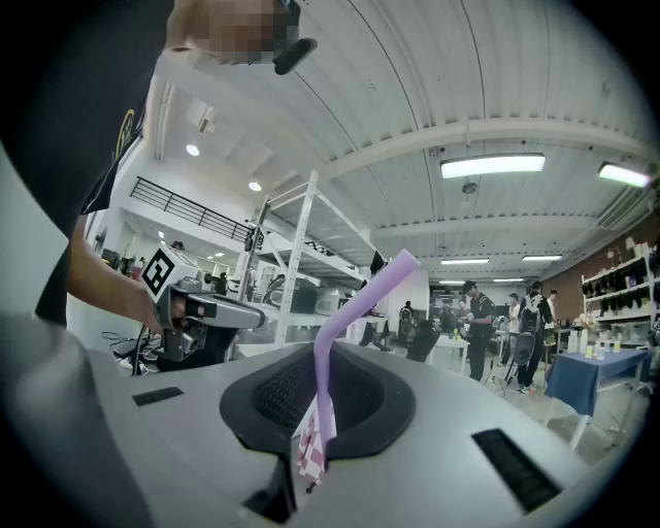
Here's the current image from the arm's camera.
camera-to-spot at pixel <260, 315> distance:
0.21 metres
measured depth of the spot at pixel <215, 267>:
6.65 metres
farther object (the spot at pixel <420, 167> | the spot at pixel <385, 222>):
the spot at pixel <385, 222>
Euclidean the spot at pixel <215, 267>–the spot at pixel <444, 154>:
8.81 metres
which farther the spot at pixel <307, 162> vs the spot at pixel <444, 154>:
the spot at pixel <307, 162>
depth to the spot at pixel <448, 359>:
2.92 metres
